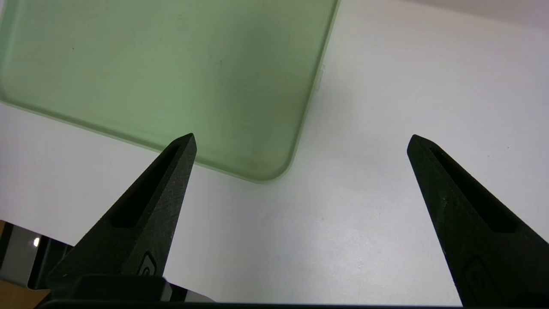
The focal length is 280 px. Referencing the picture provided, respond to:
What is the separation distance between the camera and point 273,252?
303 mm

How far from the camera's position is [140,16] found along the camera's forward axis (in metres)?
0.32

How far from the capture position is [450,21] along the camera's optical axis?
28.7cm

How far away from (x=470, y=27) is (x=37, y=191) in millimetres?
524

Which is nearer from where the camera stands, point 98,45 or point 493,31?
point 493,31

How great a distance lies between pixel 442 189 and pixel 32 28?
1.511 ft

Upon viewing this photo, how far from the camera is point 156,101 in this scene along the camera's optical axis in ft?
1.05

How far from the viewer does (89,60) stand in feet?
1.08

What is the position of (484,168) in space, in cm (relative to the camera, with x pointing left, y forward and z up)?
(-21.2, 28.1, -1.3)

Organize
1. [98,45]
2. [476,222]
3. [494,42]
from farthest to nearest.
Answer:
[98,45]
[494,42]
[476,222]

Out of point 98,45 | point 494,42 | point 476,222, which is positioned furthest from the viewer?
point 98,45

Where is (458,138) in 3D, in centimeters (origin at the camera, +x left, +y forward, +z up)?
(-18.7, 28.4, 1.8)

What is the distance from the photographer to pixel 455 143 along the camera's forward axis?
11.20 inches

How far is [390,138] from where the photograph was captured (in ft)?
0.96

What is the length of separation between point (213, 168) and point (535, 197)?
332mm

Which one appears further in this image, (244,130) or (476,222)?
(244,130)

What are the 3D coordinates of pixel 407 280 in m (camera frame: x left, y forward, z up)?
(-0.136, 0.288, -0.129)

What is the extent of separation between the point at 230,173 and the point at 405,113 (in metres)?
0.20

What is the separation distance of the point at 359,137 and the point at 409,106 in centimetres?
6.1

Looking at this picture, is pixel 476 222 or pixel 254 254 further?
pixel 254 254

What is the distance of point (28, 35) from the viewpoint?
33.7cm

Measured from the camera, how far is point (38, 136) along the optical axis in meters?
0.34

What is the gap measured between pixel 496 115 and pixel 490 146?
1.30 inches
